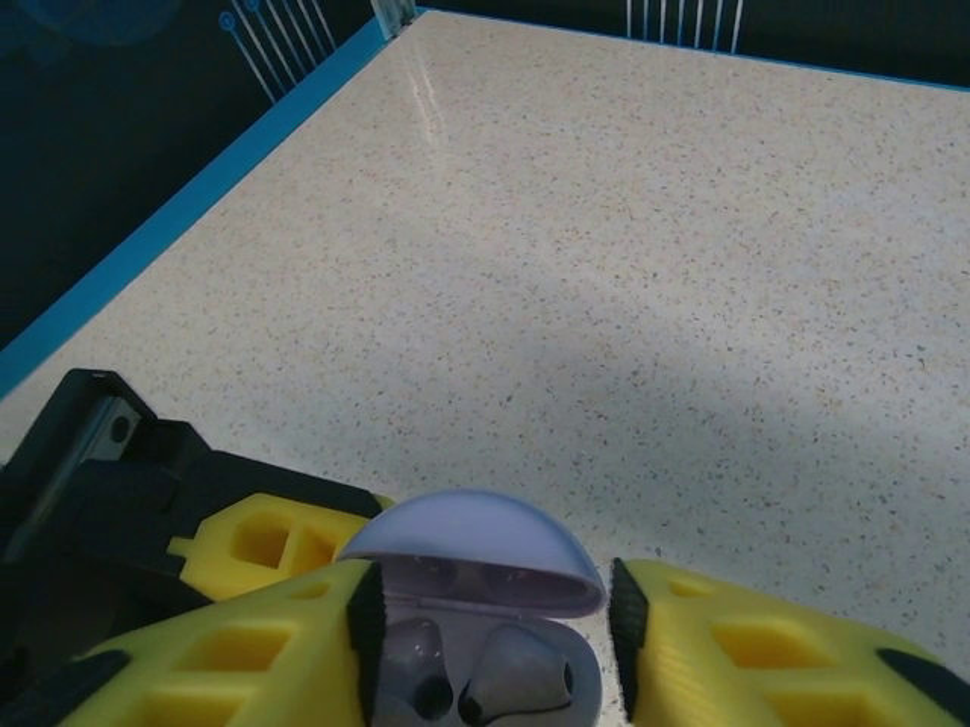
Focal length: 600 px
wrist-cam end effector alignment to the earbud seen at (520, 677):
right: 0.2 inches, down: 0.7 inches
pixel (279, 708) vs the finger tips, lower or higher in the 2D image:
lower
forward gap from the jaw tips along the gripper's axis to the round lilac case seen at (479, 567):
0.3 inches
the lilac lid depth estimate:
3.8 inches
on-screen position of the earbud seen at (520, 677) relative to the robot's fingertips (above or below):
below
